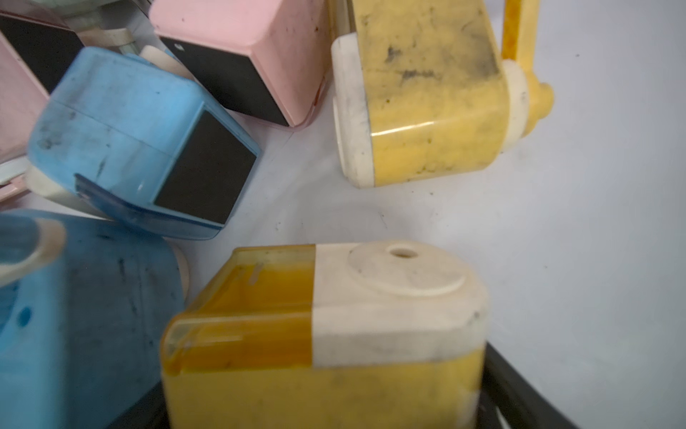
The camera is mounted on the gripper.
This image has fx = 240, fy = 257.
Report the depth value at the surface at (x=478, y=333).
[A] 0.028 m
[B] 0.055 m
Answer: [B] 0.055 m
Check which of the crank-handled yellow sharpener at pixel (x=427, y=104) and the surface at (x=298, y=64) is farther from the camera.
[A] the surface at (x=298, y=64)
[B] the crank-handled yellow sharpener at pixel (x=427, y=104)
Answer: [A] the surface at (x=298, y=64)
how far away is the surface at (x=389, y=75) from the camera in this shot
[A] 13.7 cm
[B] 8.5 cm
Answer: [B] 8.5 cm
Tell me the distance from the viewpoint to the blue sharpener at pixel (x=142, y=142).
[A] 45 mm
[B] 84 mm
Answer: [B] 84 mm
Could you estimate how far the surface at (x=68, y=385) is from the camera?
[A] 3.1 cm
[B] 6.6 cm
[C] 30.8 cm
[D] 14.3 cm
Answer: [B] 6.6 cm
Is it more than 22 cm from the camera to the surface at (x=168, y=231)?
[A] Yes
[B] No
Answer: [B] No
